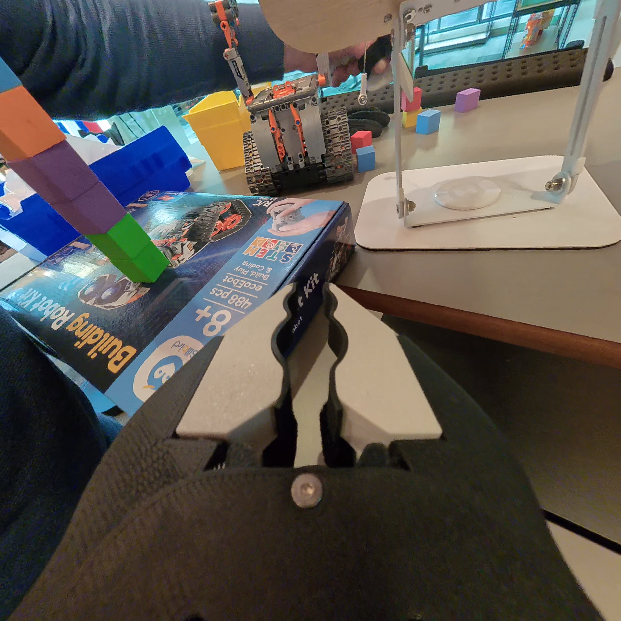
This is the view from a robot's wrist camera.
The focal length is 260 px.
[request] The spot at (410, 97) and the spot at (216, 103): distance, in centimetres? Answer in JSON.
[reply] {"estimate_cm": 49}
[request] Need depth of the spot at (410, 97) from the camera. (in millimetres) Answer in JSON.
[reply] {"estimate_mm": 274}
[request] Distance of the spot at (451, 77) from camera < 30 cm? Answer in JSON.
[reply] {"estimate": false}
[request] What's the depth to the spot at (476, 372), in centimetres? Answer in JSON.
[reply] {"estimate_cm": 17}
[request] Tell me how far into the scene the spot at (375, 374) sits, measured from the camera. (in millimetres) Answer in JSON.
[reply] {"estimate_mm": 79}
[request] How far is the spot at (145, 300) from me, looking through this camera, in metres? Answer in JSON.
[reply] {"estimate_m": 0.21}
